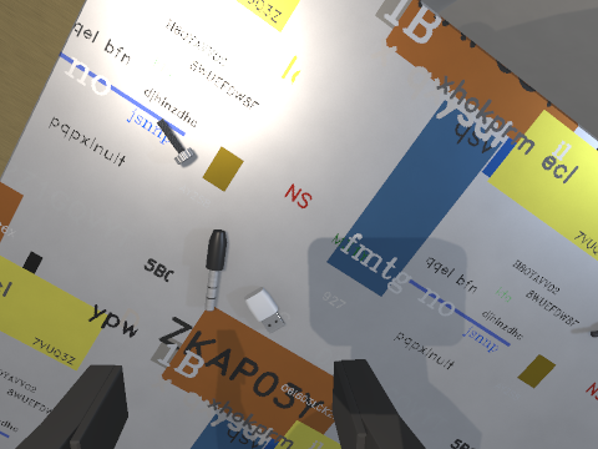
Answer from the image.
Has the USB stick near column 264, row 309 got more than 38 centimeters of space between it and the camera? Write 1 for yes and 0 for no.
0
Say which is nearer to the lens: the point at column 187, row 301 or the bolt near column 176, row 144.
The bolt near column 176, row 144
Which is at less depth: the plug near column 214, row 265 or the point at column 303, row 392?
The plug near column 214, row 265
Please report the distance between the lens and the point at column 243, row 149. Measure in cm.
22.6 centimeters
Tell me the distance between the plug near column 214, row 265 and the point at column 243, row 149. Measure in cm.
7.4 centimeters
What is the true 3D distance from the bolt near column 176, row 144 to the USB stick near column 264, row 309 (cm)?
11.8 centimeters
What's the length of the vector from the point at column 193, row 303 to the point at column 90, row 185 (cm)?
10.1 centimeters
